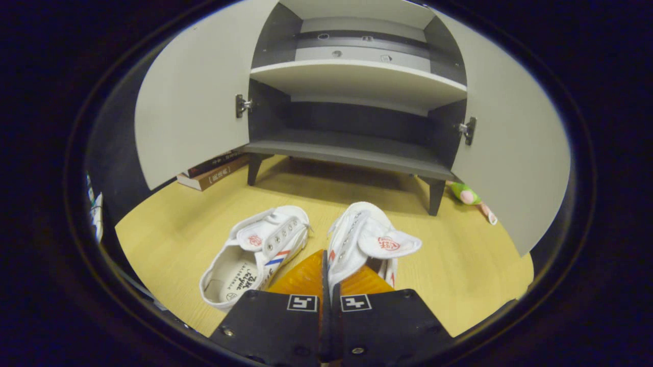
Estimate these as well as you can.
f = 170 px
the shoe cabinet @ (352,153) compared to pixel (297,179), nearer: the shoe cabinet @ (352,153)
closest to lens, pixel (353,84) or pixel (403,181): pixel (353,84)
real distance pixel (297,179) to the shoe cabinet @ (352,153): 0.19 m
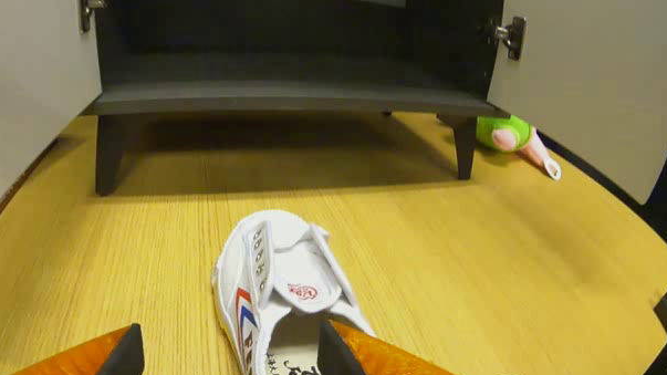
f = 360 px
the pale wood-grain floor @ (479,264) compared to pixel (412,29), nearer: the pale wood-grain floor @ (479,264)
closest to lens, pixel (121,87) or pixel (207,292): pixel (207,292)
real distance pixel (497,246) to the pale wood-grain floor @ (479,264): 0.05 m
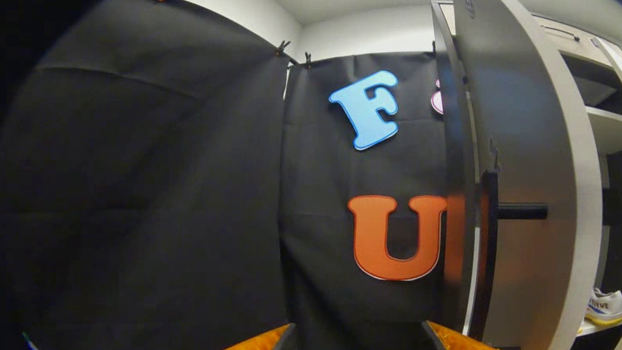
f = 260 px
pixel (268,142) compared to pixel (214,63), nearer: pixel (214,63)
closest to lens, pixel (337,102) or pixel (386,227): pixel (386,227)
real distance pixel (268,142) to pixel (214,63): 0.38 m
